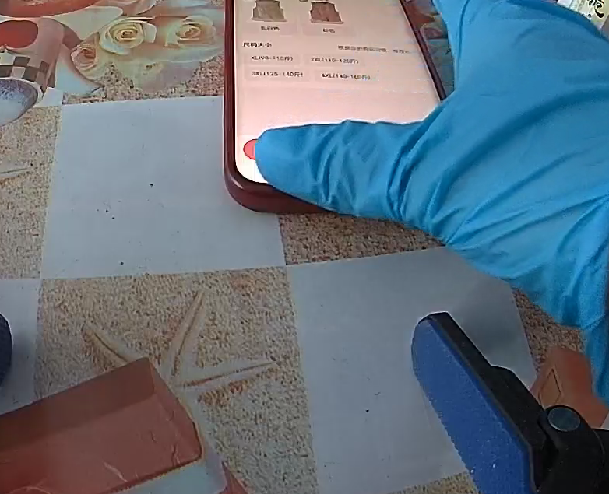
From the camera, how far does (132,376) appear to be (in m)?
0.113

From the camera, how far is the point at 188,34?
18.0cm

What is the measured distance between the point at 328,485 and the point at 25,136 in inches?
5.74

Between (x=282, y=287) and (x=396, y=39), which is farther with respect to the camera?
(x=396, y=39)

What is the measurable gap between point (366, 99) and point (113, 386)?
0.127 metres

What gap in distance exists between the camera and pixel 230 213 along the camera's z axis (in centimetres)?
14.3

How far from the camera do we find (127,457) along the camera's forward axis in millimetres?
103

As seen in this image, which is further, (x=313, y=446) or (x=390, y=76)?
(x=390, y=76)

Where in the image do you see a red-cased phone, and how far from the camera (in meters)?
(322, 50), 0.176 meters

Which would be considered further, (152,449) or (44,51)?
(44,51)

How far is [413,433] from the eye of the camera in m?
0.119

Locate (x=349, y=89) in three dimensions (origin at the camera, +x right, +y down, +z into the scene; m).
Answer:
(0.018, -0.056, 0.168)

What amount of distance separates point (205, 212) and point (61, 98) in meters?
0.074

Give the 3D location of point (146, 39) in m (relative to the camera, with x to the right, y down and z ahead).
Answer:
(-0.063, -0.085, 0.175)

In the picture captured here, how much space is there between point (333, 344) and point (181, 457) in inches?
1.94

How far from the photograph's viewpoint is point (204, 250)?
13.5cm

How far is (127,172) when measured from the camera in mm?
144

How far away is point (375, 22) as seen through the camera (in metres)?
0.190
